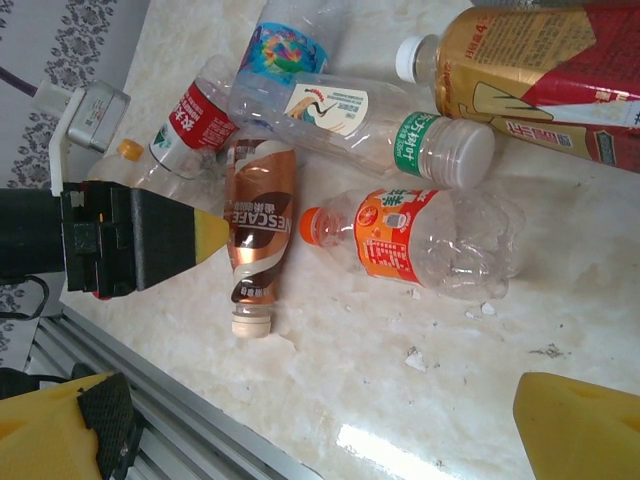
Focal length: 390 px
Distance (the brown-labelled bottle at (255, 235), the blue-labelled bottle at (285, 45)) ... 15.7 cm
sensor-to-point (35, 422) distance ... 6.7 cm
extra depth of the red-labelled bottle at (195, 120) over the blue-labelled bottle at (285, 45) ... 8.0 cm
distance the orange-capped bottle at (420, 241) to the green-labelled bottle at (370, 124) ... 9.0 cm
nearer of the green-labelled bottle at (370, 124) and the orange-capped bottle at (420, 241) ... the orange-capped bottle
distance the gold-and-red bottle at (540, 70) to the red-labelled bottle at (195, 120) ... 32.0 cm
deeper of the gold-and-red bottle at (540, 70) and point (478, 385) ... point (478, 385)
